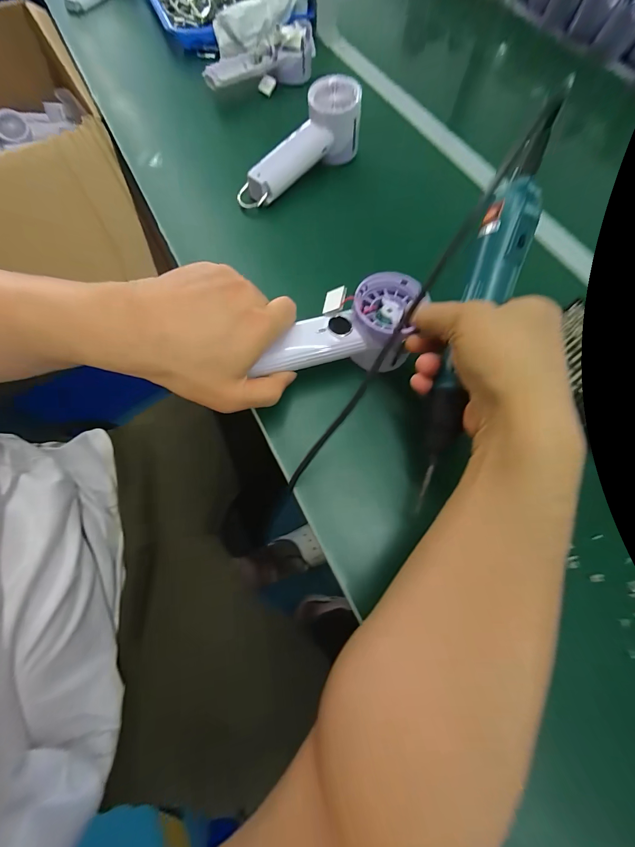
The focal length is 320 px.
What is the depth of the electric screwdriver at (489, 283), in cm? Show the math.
Opposite edges: (554, 96), (418, 507)
Physical span across the line of sight ≈ 30.5 cm
Span in the image = sqrt((554 - 418)^2 + (507 - 96)^2) = 433 px
Distance from the camera = focal length * physical span / span in the image = 320 * 30.5 / 433 = 22.5 cm
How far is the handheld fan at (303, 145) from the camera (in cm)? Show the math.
Opposite edges: (346, 75), (247, 209)
Physical span across the line of sight ≈ 20.1 cm
Span in the image = sqrt((346 - 247)^2 + (209 - 75)^2) = 167 px
Distance from the camera = focal length * physical span / span in the image = 320 * 20.1 / 167 = 38.5 cm
